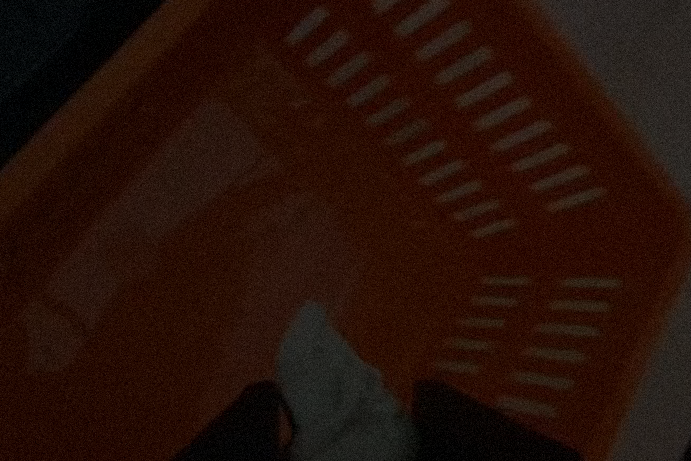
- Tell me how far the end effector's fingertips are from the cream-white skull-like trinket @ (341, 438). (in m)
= 0.017
